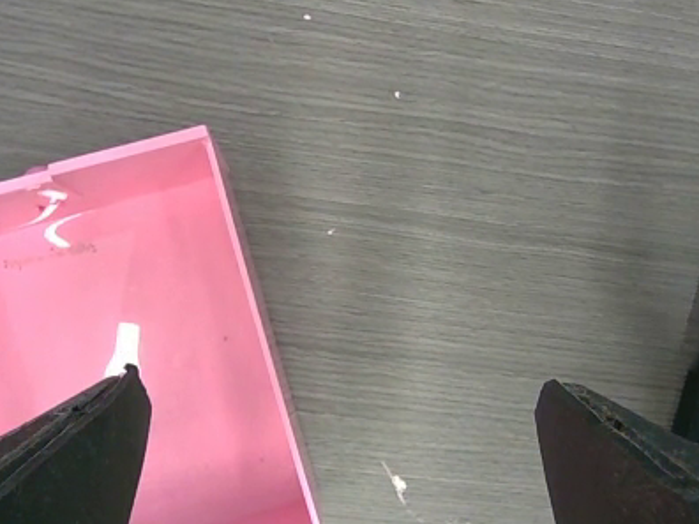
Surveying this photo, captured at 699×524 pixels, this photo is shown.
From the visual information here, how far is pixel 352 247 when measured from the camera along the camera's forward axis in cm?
33.4

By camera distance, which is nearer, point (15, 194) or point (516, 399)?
point (15, 194)

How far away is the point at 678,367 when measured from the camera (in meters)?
0.340

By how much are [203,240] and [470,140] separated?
0.136 m

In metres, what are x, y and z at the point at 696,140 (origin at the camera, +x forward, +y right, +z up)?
(0.345, 0.173, 0.060)

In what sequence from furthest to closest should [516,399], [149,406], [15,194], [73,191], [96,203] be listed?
[516,399] → [96,203] → [73,191] → [15,194] → [149,406]

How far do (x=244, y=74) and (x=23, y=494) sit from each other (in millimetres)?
271

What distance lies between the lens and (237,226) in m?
0.281

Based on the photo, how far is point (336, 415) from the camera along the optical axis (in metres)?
0.330

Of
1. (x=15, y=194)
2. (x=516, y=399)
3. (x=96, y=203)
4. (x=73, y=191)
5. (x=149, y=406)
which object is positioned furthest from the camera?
(x=516, y=399)

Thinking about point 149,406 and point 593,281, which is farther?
point 593,281

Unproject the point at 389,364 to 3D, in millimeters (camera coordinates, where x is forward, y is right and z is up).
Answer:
(332, 19, -50)

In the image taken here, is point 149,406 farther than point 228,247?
No

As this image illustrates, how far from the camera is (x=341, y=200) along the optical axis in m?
0.334

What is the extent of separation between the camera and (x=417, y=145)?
33.7cm

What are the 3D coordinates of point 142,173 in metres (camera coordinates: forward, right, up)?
(0.281, -0.083, 0.035)

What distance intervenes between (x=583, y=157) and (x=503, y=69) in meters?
0.058

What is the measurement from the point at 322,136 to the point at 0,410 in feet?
0.649

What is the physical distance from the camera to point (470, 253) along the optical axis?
337 mm

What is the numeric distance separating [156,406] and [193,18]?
183mm

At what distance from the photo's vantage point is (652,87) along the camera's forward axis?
0.345m

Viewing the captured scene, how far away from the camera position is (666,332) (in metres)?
0.340

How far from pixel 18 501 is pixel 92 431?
0.087ft
